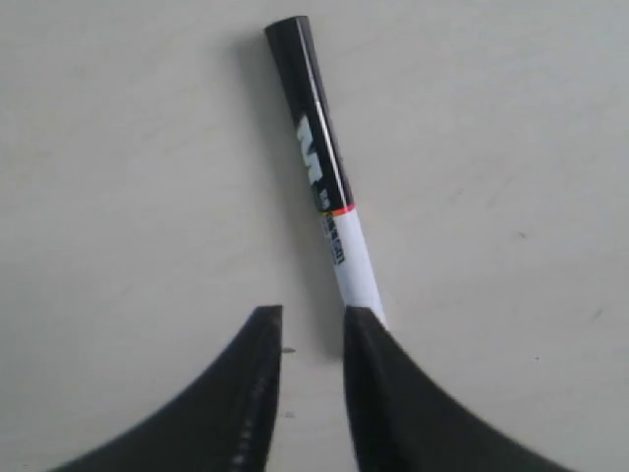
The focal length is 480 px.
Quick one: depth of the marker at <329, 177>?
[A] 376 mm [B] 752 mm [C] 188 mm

C

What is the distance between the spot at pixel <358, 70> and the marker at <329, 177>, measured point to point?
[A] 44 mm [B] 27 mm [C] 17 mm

A

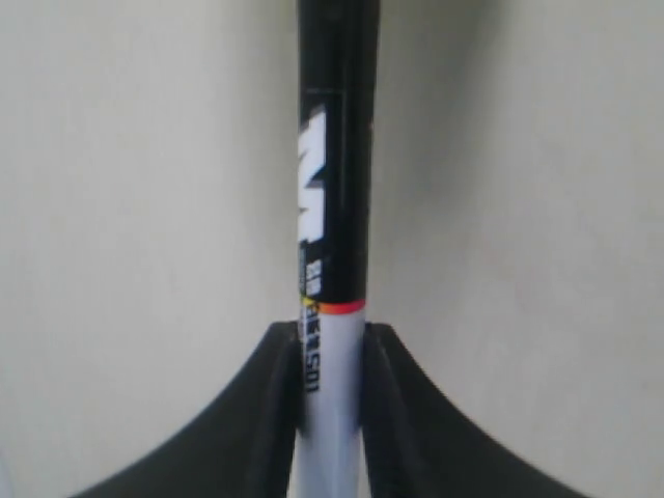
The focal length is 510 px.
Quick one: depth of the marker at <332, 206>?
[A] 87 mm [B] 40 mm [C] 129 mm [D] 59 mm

A

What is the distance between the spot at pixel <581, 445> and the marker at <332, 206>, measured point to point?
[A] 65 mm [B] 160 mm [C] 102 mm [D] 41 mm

C

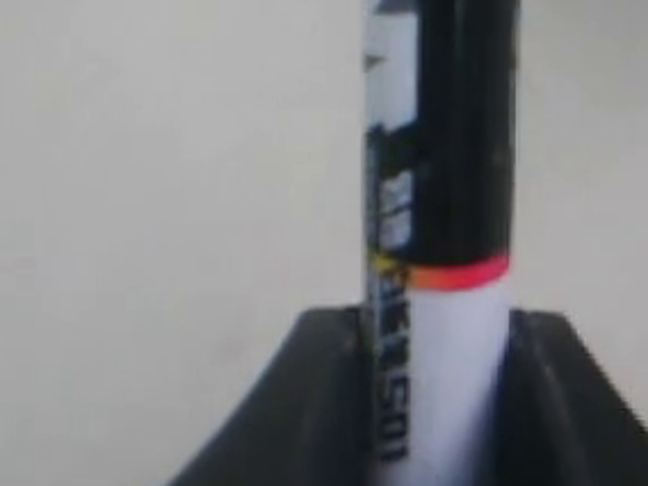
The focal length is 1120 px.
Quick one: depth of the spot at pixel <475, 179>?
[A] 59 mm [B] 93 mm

B

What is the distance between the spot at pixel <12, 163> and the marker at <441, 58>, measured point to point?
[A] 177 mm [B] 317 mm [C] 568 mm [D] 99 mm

A

